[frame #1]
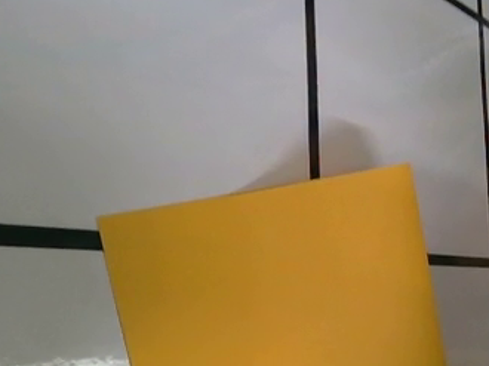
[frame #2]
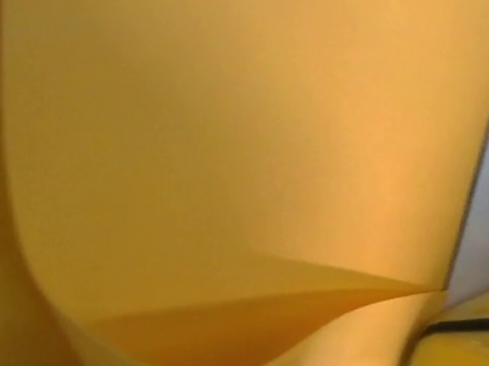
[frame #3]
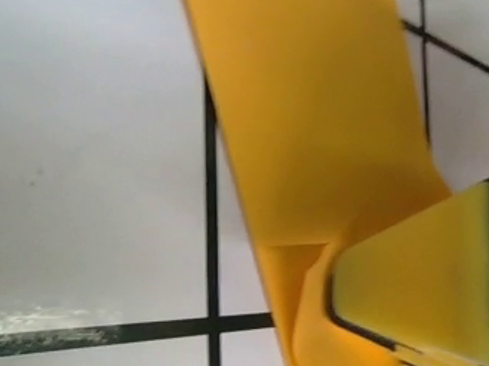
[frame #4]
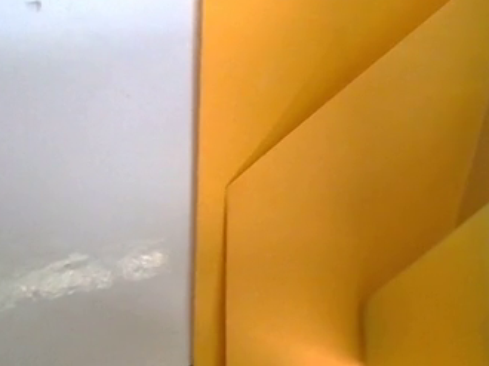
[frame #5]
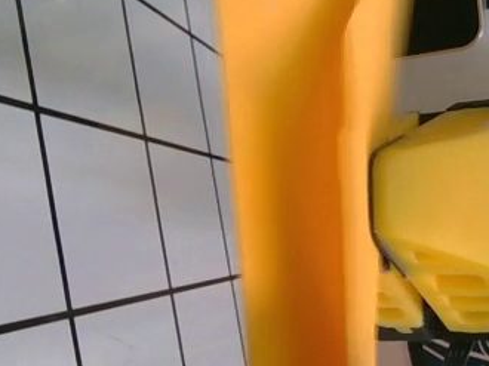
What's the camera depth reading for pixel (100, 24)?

0.375m

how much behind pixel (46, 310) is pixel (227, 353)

0.163m

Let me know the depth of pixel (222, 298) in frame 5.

0.450m

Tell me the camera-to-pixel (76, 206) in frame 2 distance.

0.066m

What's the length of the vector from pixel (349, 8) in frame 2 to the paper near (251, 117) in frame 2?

0.023m

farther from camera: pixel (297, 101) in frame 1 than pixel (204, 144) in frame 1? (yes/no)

yes

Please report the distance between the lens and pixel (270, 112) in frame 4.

0.106m

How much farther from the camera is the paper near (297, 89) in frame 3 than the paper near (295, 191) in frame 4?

0.064m

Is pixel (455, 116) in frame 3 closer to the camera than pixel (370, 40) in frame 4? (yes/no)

no

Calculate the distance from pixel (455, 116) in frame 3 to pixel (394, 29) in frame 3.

0.047m

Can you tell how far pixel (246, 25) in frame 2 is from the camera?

0.076m

